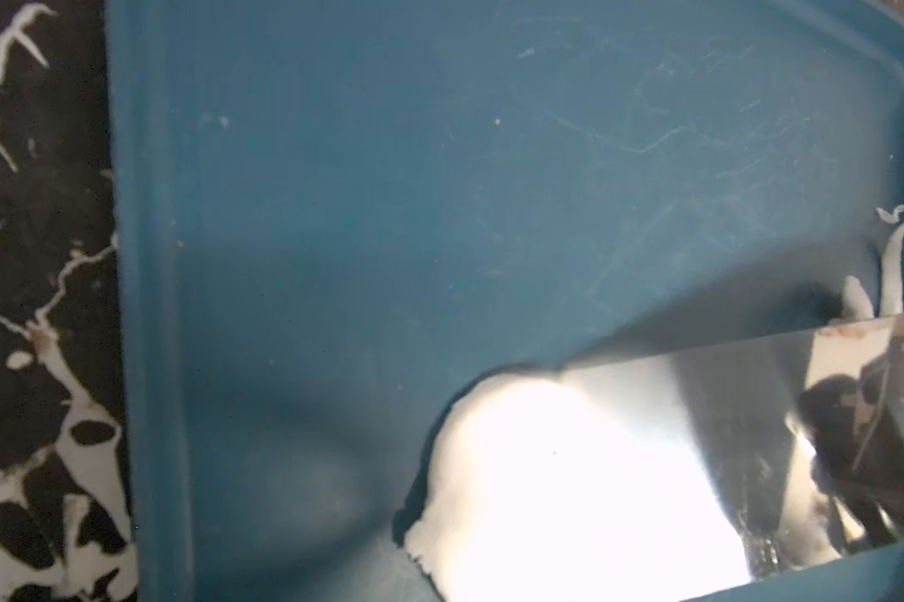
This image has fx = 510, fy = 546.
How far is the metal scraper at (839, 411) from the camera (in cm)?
14.8
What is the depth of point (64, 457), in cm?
9.3
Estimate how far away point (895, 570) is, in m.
0.269
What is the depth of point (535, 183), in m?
0.135
